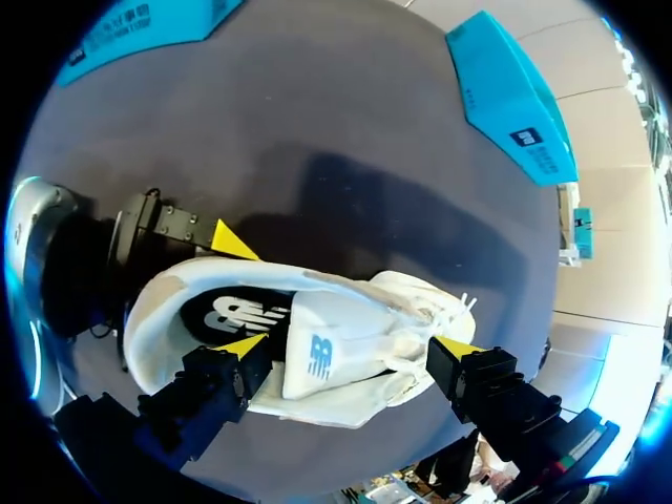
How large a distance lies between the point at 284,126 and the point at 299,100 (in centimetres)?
3.7

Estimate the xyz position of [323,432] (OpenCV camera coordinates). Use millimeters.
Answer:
(-32, 208, 203)

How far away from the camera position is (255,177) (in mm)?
168

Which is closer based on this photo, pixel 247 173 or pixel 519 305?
pixel 247 173

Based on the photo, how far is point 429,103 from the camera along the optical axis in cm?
24.6

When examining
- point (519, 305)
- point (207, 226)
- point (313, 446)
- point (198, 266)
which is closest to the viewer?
point (198, 266)

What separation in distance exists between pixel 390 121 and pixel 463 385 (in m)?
0.258

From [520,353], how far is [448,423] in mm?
294

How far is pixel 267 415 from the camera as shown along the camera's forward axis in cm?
17.7

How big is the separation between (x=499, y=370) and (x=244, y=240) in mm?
189

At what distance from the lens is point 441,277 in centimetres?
25.8

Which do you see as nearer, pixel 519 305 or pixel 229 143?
pixel 229 143

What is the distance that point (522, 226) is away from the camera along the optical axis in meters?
0.365

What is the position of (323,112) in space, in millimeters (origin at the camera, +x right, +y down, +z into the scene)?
(-27, -147, 188)

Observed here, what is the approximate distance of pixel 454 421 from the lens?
12.44 inches

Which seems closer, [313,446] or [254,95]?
[254,95]

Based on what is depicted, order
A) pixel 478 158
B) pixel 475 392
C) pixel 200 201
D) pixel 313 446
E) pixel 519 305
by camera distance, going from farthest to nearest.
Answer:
pixel 519 305 → pixel 478 158 → pixel 313 446 → pixel 200 201 → pixel 475 392

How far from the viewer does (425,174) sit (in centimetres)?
24.2

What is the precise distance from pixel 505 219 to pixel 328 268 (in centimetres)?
33.9

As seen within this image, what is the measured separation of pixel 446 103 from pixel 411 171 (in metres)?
0.169

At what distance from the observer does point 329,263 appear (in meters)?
0.199

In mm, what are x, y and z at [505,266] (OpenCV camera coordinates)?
(283, 15, 333)

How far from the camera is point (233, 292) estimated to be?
13.0 cm
